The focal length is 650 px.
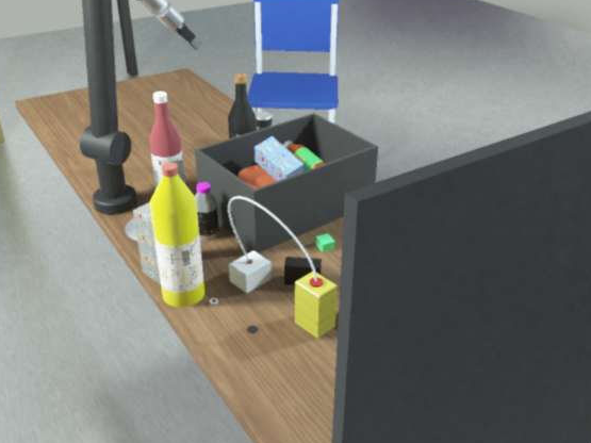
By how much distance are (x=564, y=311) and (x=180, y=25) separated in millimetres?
1268

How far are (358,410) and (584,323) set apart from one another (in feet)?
1.52

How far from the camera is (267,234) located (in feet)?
5.01

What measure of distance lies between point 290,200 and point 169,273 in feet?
1.14

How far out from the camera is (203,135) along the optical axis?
2.07 m

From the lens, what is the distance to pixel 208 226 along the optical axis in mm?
1553

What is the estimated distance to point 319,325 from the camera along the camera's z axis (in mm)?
1275

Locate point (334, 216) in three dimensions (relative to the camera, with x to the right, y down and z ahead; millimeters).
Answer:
(100, -12, 1649)

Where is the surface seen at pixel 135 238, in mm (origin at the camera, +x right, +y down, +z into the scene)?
(-383, 40, 1564)

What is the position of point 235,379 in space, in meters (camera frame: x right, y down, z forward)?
(-0.110, 0.292, 1.199)

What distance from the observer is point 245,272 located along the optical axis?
1389 mm

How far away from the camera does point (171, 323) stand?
134.5cm

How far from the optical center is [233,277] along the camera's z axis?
1423 millimetres

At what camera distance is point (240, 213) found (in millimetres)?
1527

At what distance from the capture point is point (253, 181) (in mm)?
1644
